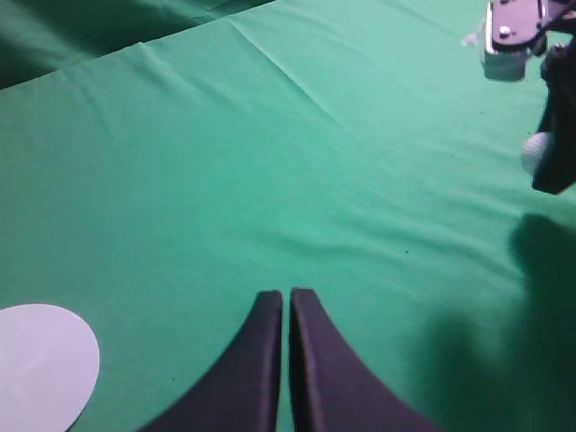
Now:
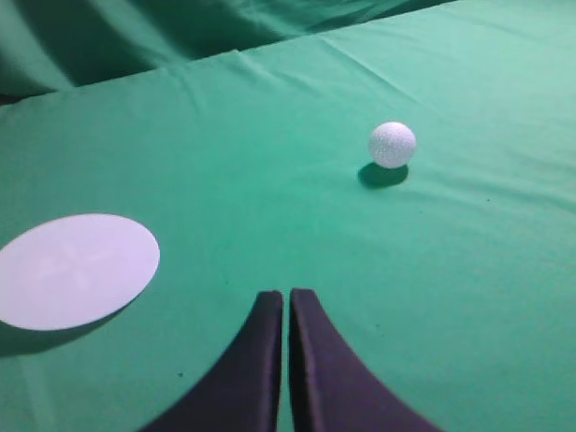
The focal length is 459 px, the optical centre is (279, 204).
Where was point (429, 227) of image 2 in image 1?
[357, 290]
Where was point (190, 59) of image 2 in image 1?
[91, 54]
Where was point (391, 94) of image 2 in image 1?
[310, 111]
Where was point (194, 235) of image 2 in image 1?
[130, 319]
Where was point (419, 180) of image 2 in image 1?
[343, 229]
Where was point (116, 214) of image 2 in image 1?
[41, 297]
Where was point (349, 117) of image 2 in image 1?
[271, 144]
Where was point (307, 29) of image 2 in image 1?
[214, 9]
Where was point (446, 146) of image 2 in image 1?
[366, 183]
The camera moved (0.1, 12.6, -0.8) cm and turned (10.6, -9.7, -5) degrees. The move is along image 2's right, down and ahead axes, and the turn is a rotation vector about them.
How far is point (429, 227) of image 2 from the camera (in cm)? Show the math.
Match in image 1: (357, 290)
Lens distortion: small
Corrected for the turn = (357, 290) rotated by (-10.6, 9.7, 5) degrees = (435, 399)
Parallax in y = 399 - 227 = 172 px
Pixels from centre = 399 - 204 = 195 px
Depth = (focal length * move down - pixels from centre * move ahead) / parallax = (459 * 12.6 - 195 * (-0.8)) / 172 = (5783.4 - (-156)) / 172 = 5939.4 / 172 = 34.5 cm
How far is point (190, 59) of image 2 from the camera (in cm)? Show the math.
Match in image 1: (91, 54)
Lens distortion: small
Corrected for the turn = (91, 54) rotated by (-10.6, 9.7, 5) degrees = (191, 138)
Parallax in y = 138 - 59 = 79 px
Pixels from centre = 138 - 204 = -66 px
Depth = (focal length * move down - pixels from centre * move ahead) / parallax = (459 * 12.6 - (-66) * (-0.8)) / 79 = (5783.4 - 52.8) / 79 = 5730.6 / 79 = 72.5 cm
